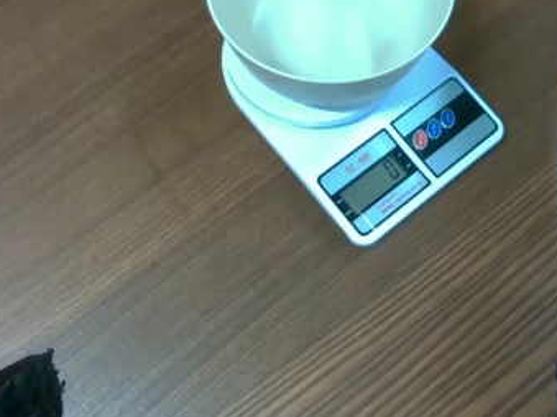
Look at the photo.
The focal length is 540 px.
The scene depth at point (474,125) is 16in.
From the viewpoint of this photo, point (71,261) is 16in away.
The camera sees point (194,194) at a depth of 16in.
Measured from the camera, point (181,363) is 15in away.
